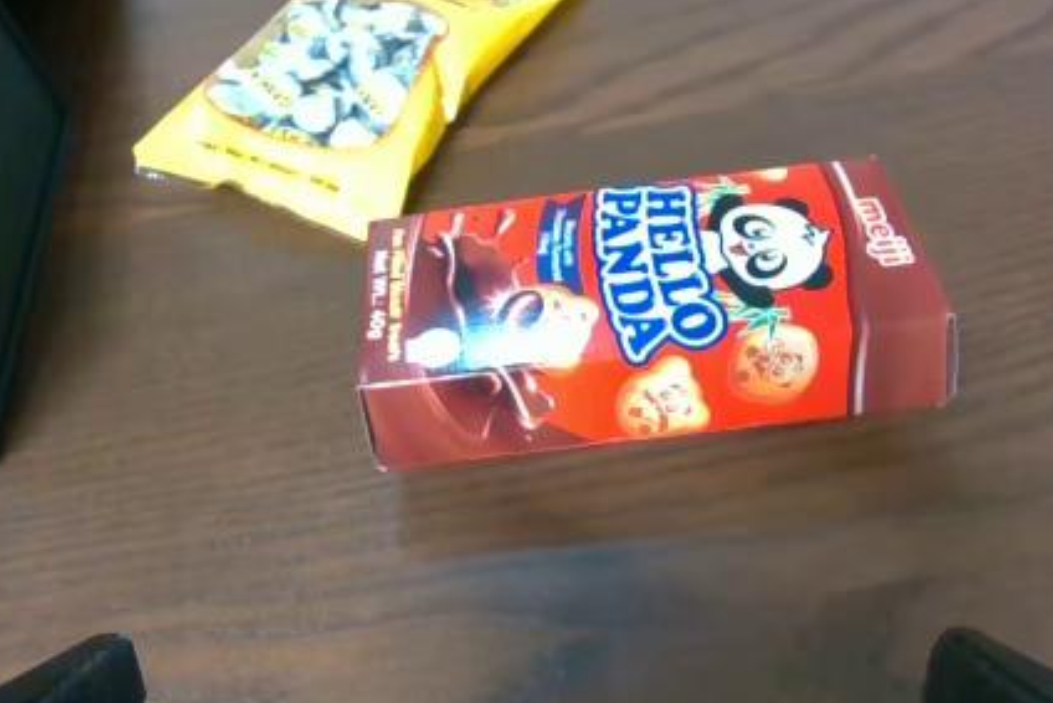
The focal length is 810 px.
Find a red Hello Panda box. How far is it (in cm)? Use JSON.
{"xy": [704, 304], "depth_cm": 19.1}
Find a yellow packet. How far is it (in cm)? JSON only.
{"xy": [311, 125], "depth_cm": 27.9}
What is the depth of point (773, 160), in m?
0.27
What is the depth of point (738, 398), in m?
0.19
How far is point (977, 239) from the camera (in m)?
0.24
